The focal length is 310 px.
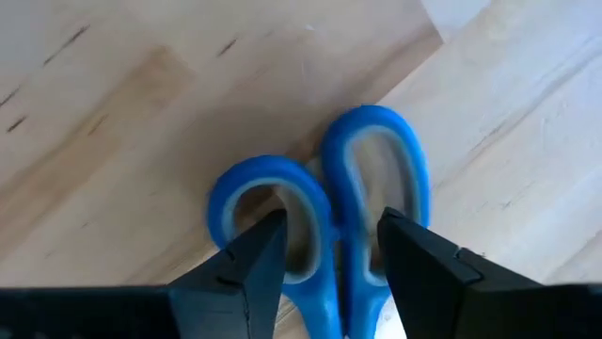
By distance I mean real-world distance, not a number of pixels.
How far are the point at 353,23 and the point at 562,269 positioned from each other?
0.482 ft

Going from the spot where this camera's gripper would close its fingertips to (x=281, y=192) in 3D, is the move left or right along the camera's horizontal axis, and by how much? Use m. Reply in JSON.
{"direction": "left", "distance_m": 0.019}

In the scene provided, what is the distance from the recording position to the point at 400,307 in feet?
0.29

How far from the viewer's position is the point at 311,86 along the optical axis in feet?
0.31

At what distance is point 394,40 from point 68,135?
0.10 m

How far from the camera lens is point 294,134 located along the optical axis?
9.9cm

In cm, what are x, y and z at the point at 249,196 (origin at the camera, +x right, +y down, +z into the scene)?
(-1.9, 0.8, 10.0)

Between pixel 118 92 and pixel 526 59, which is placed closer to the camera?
pixel 118 92

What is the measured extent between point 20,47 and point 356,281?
0.12 meters

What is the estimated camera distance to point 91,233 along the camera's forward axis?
0.10 meters

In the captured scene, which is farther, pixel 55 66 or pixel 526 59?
pixel 526 59

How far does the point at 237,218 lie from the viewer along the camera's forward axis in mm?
102

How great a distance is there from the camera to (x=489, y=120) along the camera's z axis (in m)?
0.11

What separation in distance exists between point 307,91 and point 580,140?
112mm

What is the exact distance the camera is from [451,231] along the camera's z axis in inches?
4.82

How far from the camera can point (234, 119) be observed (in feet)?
0.31

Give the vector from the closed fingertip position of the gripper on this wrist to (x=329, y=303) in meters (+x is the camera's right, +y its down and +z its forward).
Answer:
(-0.003, 0.029, 0.001)

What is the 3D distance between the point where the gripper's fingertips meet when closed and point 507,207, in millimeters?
72

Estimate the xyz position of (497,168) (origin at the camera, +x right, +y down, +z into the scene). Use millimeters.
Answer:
(73, -1, 117)

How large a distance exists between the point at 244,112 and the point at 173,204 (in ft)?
0.12

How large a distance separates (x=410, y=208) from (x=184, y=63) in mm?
89

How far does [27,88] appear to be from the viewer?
0.08 m

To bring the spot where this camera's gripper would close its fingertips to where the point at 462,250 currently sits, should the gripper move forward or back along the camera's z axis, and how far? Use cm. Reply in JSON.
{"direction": "back", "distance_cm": 3.4}

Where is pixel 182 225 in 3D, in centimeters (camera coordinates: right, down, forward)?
(-4.1, 1.8, 10.1)
